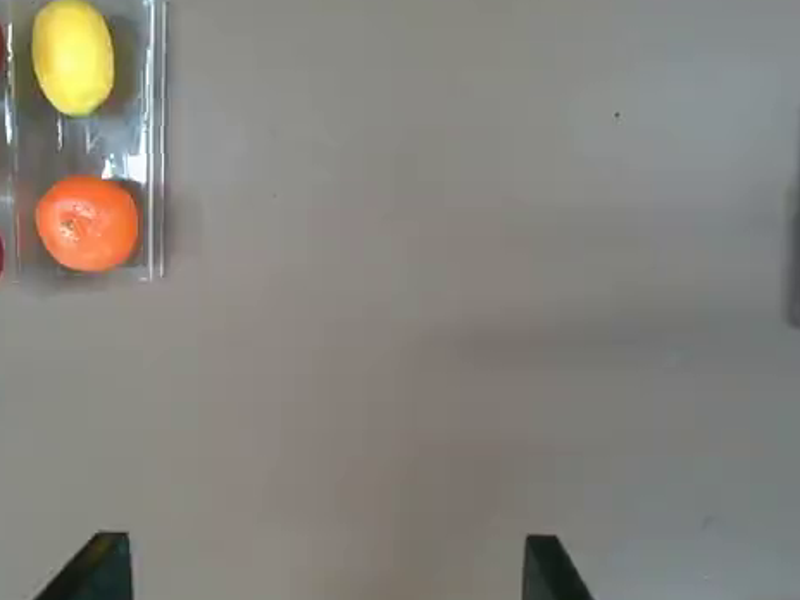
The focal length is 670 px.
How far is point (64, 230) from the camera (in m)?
0.497
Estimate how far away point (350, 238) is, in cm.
57.6
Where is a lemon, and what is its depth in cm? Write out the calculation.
Location: (71, 42)
Edges: (33, 56), (112, 56)
Span in the image = 112 - 33 = 79 px
Actual span ≈ 5.4 cm
Distance = focal length * actual span / span in the image = 670 * 5.4 / 79 = 45.8 cm
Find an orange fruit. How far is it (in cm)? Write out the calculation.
Location: (85, 219)
Edges: (37, 224), (138, 224)
Span in the image = 138 - 37 = 101 px
Actual span ≈ 7.3 cm
Distance = focal length * actual span / span in the image = 670 * 7.3 / 101 = 48.4 cm
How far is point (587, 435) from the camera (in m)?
0.614
